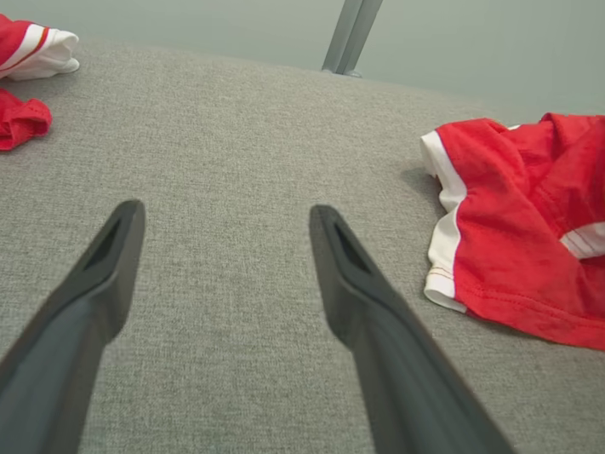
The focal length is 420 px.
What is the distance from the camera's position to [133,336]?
0.178 meters

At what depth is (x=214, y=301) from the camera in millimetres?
202

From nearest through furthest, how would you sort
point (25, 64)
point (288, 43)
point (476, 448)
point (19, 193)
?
point (476, 448), point (19, 193), point (25, 64), point (288, 43)

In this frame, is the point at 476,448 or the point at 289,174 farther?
the point at 289,174

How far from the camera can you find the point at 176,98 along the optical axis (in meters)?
0.314

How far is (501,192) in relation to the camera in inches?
10.61

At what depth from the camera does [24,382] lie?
0.182 ft

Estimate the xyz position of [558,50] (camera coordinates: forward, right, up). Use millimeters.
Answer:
(856, 478, 335)

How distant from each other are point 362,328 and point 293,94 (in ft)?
1.079

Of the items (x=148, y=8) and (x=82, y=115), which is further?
(x=148, y=8)

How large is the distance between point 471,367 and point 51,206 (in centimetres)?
23.2

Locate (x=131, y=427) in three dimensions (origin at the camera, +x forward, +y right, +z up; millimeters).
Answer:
(158, -67, -79)

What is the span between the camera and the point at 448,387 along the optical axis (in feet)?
0.225

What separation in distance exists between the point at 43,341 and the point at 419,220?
0.843 ft

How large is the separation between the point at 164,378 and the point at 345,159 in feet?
0.669

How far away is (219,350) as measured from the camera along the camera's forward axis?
0.620 feet

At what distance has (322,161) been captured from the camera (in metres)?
0.306

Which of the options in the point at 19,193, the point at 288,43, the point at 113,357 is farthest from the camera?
the point at 288,43

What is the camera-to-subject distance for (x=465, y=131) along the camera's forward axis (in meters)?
0.297

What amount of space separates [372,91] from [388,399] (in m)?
0.414

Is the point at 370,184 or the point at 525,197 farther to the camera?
the point at 370,184

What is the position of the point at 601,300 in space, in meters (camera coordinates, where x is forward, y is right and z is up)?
(0.268, 0.165, -0.040)

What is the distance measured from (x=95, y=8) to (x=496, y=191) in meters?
0.649
